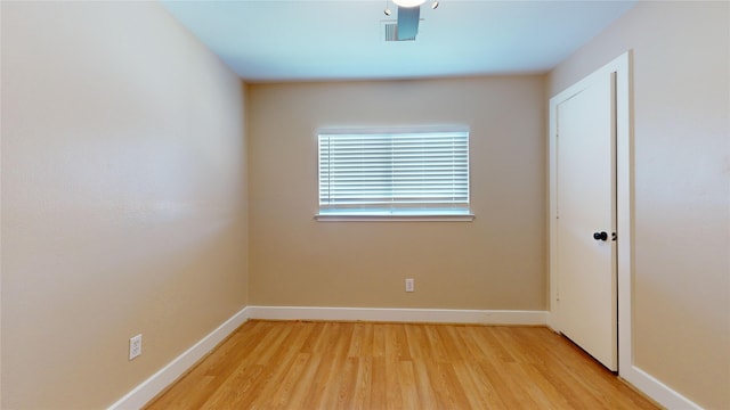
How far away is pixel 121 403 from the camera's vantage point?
164cm

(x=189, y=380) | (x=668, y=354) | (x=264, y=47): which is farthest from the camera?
(x=264, y=47)

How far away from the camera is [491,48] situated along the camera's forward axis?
2461 millimetres

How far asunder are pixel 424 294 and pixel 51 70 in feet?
9.91

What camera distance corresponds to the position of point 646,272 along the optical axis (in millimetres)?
1863

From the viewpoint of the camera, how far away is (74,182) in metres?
1.39

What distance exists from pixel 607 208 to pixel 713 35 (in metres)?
1.08

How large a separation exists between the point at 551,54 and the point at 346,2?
183 cm

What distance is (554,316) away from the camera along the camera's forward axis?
2.84 m

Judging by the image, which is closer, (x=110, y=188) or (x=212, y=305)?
(x=110, y=188)

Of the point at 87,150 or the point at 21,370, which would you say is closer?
the point at 21,370

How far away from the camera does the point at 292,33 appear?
2.24 metres

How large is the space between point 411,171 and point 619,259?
1.79 meters

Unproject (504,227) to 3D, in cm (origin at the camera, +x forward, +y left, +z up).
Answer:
(301, -139, -22)

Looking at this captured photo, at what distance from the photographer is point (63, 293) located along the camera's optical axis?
134 centimetres

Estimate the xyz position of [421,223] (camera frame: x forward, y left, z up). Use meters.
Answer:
(3.06, -0.57, -0.19)

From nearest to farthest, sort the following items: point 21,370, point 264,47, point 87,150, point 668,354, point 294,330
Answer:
point 21,370, point 87,150, point 668,354, point 264,47, point 294,330

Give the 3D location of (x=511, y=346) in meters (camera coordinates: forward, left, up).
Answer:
(2.53, -1.23, -1.19)

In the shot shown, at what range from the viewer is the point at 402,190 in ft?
10.2

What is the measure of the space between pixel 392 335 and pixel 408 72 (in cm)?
247

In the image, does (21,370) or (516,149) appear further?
(516,149)

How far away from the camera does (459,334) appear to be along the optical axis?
109 inches

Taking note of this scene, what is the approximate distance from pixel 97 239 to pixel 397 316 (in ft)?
8.10
